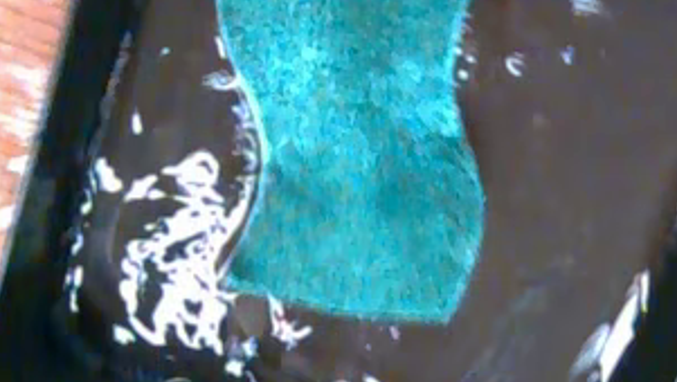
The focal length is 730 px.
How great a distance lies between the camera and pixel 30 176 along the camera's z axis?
7.58 inches

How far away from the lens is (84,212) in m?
0.227

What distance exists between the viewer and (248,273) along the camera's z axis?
0.212 metres

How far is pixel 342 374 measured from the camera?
24.4 centimetres

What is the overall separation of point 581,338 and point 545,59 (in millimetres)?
95

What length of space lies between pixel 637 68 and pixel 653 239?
0.057 m

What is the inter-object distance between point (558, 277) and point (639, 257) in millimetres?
28

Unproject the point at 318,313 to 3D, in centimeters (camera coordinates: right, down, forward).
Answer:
(-0.6, 3.9, 23.7)

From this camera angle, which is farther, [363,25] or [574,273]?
[574,273]

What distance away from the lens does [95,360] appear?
0.241m

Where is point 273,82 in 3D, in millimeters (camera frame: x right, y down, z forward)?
(-16, -29, 196)

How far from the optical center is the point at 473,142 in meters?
0.220

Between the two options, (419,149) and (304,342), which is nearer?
(419,149)

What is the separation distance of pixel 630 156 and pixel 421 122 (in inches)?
2.87

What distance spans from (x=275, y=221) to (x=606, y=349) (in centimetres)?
12.1

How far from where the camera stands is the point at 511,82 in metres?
0.214

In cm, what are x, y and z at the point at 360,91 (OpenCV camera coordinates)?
(0.6, -2.6, 19.3)

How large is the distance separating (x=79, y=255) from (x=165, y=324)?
33 mm

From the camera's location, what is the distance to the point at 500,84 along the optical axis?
215mm

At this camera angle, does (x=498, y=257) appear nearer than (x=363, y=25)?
No

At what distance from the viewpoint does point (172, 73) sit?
216 millimetres
